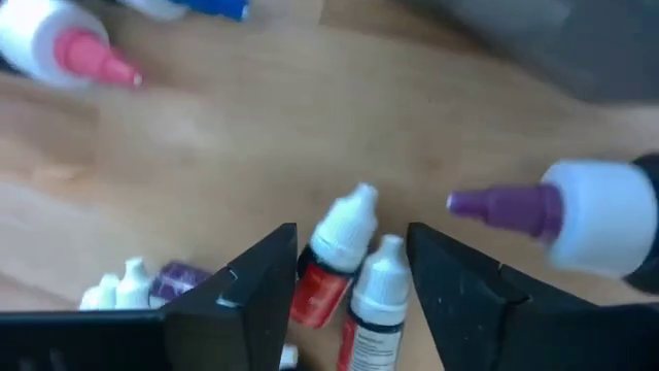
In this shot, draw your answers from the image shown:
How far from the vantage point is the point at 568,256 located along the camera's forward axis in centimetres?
8.2

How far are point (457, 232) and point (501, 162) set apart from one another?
26 mm

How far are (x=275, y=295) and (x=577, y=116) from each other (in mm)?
99

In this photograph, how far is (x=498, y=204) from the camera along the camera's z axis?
8.5cm

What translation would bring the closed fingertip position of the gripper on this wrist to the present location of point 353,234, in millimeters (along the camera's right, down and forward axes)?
(-3, -4, -7)

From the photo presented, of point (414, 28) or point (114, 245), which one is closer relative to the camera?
point (414, 28)

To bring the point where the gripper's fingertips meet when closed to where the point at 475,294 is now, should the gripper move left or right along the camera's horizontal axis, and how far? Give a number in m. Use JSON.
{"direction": "right", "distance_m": 0.021}

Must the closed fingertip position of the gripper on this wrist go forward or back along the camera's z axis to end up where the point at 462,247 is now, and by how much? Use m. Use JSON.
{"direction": "back", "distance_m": 0.022}

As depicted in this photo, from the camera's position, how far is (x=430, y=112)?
107 mm

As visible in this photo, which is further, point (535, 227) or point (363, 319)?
point (363, 319)

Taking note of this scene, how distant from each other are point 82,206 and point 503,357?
16.2cm

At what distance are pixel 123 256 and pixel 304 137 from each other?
0.311 feet

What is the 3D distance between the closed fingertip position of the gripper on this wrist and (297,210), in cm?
2.7

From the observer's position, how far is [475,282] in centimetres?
7.2

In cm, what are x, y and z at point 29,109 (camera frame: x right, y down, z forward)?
(-12.8, -3.3, 14.1)

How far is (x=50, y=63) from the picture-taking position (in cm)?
10.7

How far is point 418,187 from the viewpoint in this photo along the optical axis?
0.111m

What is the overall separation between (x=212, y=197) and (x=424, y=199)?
7.8cm

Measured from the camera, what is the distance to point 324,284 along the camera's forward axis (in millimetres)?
104

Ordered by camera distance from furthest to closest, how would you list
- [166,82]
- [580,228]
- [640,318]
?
1. [166,82]
2. [580,228]
3. [640,318]

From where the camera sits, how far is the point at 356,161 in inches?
4.49

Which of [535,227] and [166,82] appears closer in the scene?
[535,227]

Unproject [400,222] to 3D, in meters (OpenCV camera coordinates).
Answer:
(0.024, 0.012, 0.114)

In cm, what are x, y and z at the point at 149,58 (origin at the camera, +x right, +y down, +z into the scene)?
(-6.8, -4.8, 12.6)

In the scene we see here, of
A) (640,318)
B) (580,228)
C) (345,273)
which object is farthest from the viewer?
(345,273)

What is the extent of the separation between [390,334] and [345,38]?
9.6 cm

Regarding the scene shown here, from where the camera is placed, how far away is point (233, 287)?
6.5cm
